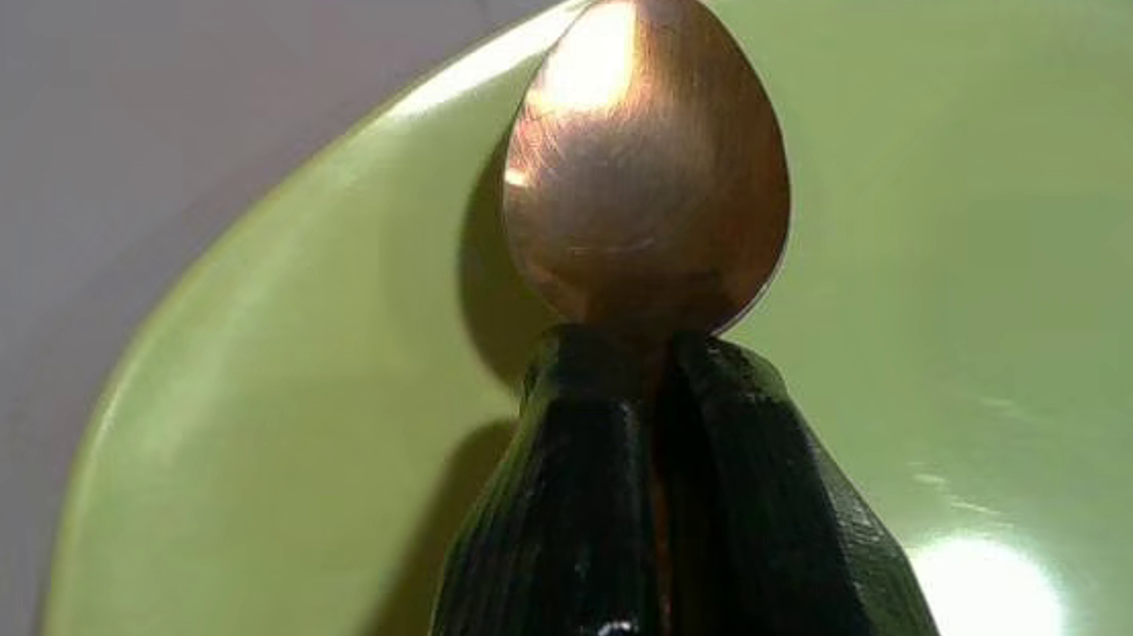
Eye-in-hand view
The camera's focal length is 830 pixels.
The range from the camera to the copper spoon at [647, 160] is 117 millimetres.
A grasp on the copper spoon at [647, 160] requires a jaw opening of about 44 millimetres.
